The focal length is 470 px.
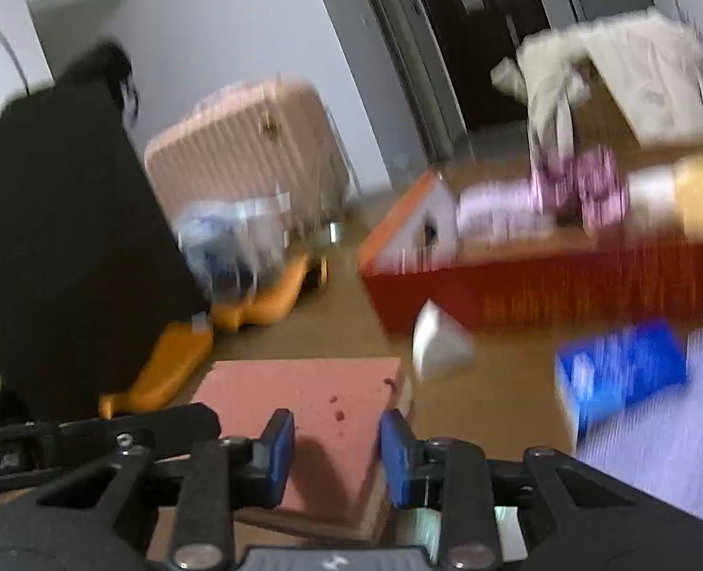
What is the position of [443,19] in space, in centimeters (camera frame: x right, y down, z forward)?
(96.1, -276.6, 419.2)

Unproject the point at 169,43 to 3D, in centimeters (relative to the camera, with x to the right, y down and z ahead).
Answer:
(-135.7, -185.8, 299.0)

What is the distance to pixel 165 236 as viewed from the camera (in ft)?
1.640

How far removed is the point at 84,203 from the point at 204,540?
0.457 m

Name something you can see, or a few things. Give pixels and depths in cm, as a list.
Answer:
- purple pouch [673,435]: 15.1 cm
- small white wedge [438,342]: 30.8 cm
- blue packet [623,370]: 21.5 cm
- lilac cloth [498,212]: 45.1 cm

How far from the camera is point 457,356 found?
0.314 metres

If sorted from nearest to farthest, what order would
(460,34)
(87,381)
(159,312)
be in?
(87,381) < (159,312) < (460,34)

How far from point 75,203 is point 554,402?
459 millimetres

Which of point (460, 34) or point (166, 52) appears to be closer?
point (166, 52)

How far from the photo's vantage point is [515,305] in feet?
1.001

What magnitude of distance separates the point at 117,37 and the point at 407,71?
2491 mm

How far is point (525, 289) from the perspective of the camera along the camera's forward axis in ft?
0.964

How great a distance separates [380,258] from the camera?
0.370 meters

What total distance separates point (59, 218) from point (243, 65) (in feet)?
9.645

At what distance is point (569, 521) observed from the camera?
0.058 meters

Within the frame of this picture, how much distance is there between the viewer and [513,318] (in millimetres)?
312

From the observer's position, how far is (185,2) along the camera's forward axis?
2.769 meters

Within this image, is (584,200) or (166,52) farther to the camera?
(166,52)
